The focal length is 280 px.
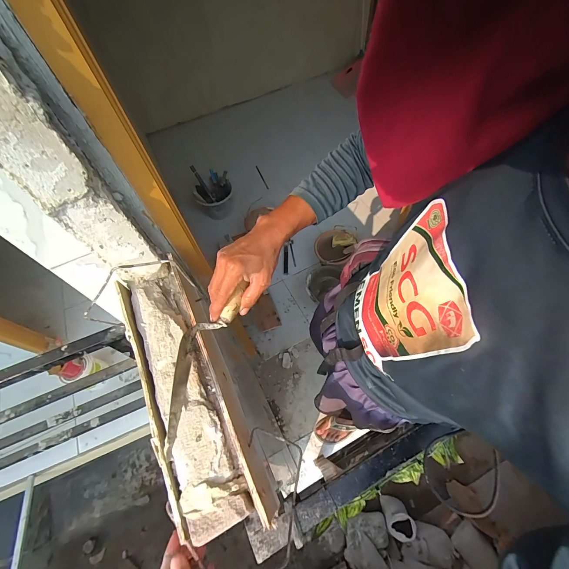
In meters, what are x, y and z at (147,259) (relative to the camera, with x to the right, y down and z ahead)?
(-0.267, -0.050, 0.549)

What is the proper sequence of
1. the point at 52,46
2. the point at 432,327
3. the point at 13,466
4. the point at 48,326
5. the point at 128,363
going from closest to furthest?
the point at 432,327 → the point at 52,46 → the point at 128,363 → the point at 13,466 → the point at 48,326

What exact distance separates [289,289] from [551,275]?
154.3cm

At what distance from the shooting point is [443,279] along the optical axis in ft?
0.781

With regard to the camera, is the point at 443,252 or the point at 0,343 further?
the point at 0,343

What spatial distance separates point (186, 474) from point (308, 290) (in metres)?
1.178

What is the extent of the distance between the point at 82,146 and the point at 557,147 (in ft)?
1.690

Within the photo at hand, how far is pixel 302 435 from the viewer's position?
1.323 m

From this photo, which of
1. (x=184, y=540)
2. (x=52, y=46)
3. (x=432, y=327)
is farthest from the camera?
(x=184, y=540)

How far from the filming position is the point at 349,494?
0.475 m

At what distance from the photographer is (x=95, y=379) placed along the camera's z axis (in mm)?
1006

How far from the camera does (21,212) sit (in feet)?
1.436

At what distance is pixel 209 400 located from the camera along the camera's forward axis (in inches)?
18.15

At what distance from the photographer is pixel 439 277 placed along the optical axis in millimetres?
242

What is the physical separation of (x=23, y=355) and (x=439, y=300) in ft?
6.936

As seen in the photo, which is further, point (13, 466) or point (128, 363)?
point (13, 466)

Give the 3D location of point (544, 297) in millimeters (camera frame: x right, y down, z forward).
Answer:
(154, 8, 167)

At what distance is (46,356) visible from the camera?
0.813m

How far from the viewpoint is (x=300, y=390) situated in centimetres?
141.1

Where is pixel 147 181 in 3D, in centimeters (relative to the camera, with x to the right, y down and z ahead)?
(-23.6, -17.7, 48.4)

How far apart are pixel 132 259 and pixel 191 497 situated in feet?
1.321

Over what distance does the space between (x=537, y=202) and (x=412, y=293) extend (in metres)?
0.129

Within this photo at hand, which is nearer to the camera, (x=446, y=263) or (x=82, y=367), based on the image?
(x=446, y=263)
